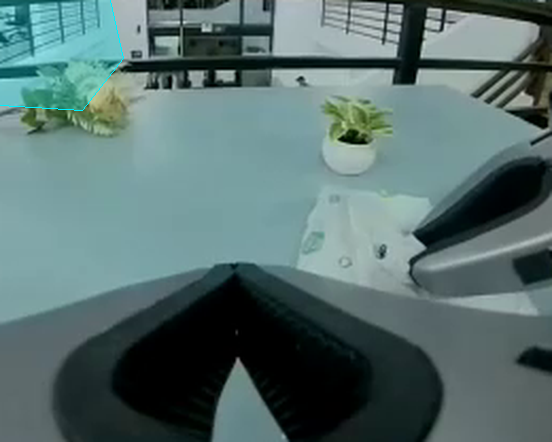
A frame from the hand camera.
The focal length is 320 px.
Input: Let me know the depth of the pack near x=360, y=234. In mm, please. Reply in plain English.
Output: About 219 mm from the camera.
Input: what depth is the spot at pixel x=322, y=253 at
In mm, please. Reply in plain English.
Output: Approximately 223 mm.
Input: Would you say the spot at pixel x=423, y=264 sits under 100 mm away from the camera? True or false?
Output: false
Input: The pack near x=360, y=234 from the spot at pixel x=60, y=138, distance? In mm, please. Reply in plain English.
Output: Best guess: 398 mm.
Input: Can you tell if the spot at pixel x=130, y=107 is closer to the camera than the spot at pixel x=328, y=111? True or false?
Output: false
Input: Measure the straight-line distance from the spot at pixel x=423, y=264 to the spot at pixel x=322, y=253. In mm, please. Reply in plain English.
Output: Close to 68 mm.
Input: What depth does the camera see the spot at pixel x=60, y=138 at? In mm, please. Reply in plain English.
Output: Estimated at 374 mm.
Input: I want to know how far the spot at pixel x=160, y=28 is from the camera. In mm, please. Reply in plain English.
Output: I'd estimate 5960 mm.
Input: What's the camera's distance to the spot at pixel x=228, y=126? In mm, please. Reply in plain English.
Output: Looks like 449 mm.
